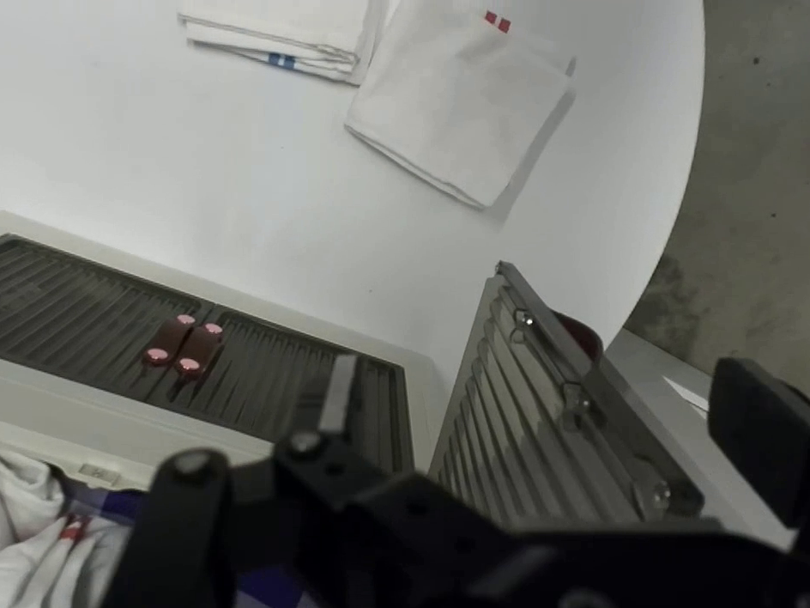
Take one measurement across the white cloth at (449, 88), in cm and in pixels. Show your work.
Real size: about 16.8 cm
Edges: (379, 48), (535, 138)
Apparent size = sqrt((535 - 379)^2 + (138 - 48)^2) = 180 px
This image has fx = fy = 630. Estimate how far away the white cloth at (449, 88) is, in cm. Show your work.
Distance from the camera = focal length * real size / apparent size = 630 * 16.8 / 180 = 58.8 cm
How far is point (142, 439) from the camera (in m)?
0.39
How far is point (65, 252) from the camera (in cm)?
60.2
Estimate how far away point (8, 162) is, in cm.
60.9
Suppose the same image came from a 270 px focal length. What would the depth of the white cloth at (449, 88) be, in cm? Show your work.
Distance from the camera = focal length * real size / apparent size = 270 * 16.8 / 180 = 25.2 cm
